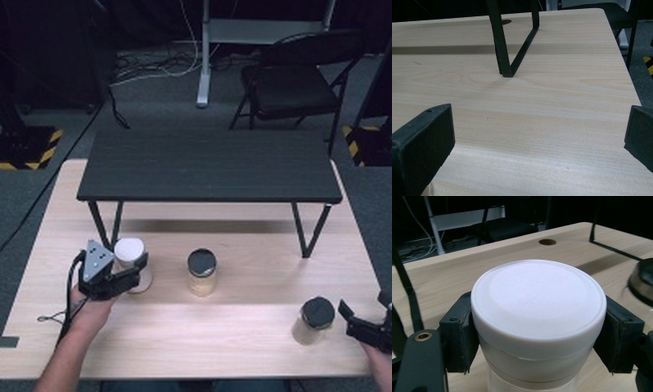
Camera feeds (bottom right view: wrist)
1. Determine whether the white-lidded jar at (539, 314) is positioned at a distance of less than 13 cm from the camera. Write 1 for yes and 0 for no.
1
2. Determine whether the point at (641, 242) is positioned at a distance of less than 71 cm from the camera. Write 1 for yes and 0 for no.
1
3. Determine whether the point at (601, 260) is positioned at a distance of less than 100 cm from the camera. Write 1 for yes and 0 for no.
1
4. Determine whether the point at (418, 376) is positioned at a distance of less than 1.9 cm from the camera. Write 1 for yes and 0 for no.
0
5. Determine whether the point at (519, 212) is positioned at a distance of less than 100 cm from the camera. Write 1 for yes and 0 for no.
0
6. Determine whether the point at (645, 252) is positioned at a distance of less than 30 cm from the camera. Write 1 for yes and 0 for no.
0
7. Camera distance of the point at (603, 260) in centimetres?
~41.0 cm.
